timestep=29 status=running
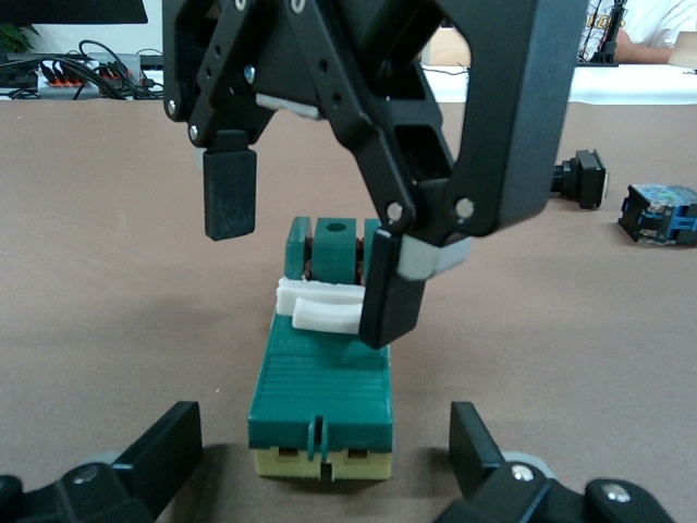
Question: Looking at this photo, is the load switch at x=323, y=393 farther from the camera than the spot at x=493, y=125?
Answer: Yes.

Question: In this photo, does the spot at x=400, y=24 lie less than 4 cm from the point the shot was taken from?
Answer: No.

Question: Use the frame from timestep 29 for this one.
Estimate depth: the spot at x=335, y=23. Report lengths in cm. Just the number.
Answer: 11.1

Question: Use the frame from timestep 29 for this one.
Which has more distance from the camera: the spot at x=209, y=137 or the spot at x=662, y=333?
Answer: spot at x=662, y=333

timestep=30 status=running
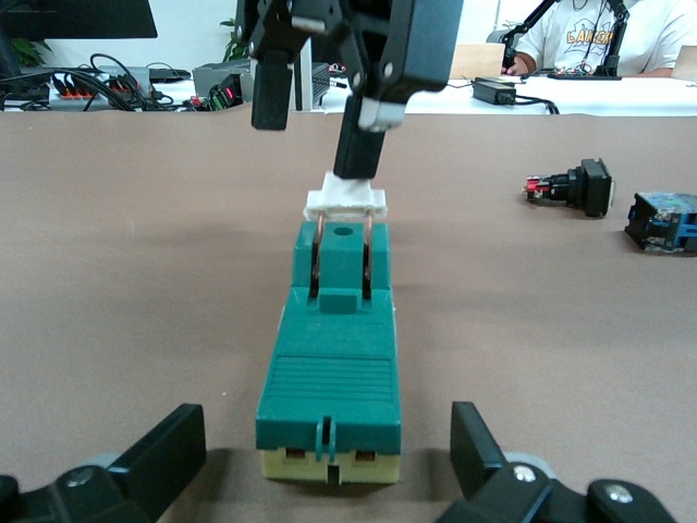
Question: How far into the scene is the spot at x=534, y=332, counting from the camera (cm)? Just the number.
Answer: 20.2

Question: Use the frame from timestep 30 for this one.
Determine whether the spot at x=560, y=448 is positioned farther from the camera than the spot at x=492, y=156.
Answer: No.

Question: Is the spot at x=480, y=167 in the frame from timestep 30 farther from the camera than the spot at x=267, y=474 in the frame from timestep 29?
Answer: Yes.

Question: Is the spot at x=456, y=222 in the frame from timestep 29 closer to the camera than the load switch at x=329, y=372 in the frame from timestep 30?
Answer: Yes.

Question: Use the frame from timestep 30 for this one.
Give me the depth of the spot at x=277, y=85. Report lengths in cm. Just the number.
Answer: 25.6

